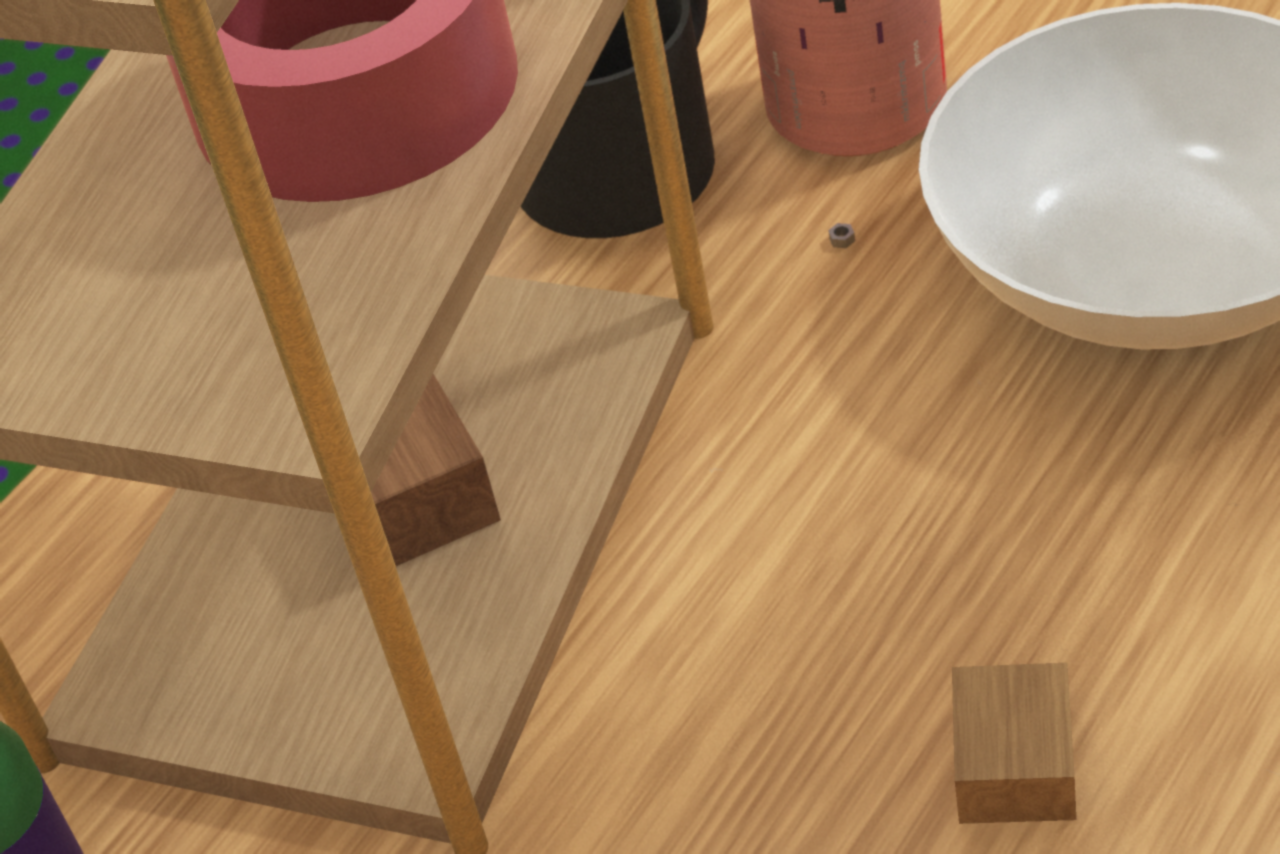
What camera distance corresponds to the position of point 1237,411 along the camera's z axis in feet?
3.140

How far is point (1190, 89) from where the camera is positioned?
1045 millimetres

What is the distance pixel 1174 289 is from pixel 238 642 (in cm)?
38.5

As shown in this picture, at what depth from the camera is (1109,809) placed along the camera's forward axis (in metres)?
0.845

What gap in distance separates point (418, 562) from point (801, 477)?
0.148m

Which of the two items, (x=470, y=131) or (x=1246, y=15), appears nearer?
(x=470, y=131)

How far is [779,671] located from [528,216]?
0.276m

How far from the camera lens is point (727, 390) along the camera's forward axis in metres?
1.004

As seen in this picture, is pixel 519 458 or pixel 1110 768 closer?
pixel 1110 768

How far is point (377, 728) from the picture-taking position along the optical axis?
2.934 ft

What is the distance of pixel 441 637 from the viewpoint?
36.17 inches

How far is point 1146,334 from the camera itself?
0.930 m

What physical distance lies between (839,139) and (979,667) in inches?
11.63

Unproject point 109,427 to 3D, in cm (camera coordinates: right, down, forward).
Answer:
(-16.0, 0.0, 77.0)

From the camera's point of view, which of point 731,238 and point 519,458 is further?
point 731,238

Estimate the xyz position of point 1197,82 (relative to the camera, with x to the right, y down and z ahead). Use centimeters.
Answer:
(22.7, -14.1, 104.4)

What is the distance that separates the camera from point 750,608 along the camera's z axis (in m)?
0.926
